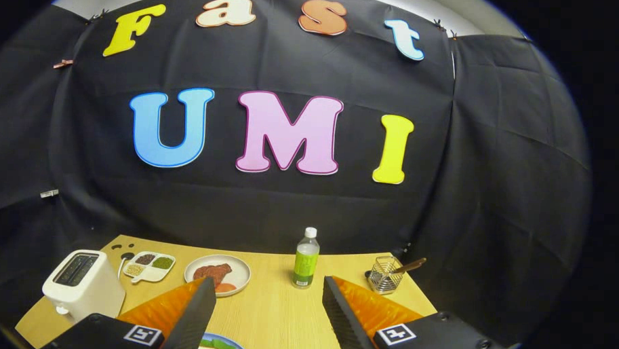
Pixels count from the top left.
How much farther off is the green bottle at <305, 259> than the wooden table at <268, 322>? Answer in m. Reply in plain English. About 0.132 metres.
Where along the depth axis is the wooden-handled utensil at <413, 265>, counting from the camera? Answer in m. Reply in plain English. I'd say 0.511 metres.
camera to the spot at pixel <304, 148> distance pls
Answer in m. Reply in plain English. 0.748 metres or so.
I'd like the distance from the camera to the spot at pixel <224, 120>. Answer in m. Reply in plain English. 0.683 metres from the camera.
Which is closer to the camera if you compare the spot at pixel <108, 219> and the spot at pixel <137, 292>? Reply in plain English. The closer one is the spot at pixel <137, 292>.
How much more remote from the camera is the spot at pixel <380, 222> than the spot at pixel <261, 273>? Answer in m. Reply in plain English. Around 0.256 metres, I think.
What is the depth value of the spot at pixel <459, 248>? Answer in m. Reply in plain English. Looks like 0.752 metres.
